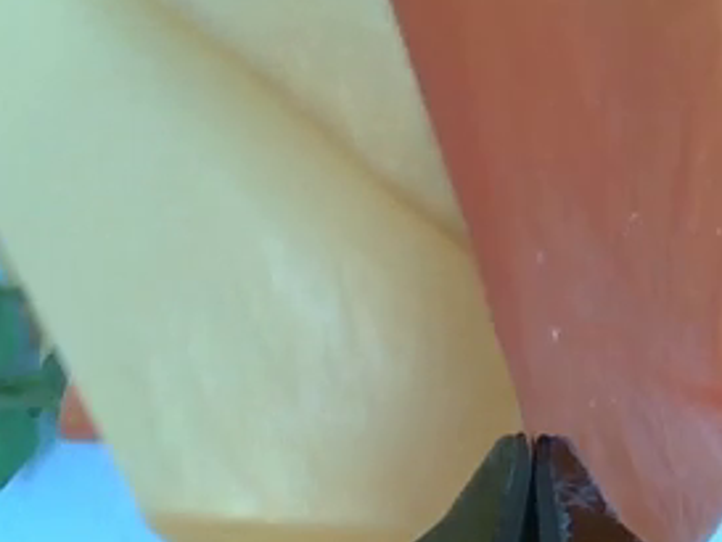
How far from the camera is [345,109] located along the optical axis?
38.6 centimetres

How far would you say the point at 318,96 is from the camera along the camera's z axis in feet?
1.292

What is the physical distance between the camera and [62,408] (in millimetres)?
414

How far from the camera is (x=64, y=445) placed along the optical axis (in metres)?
0.457

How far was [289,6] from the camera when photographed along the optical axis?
1.362ft

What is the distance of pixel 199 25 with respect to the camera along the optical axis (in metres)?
0.424

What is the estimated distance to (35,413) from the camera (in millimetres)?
440
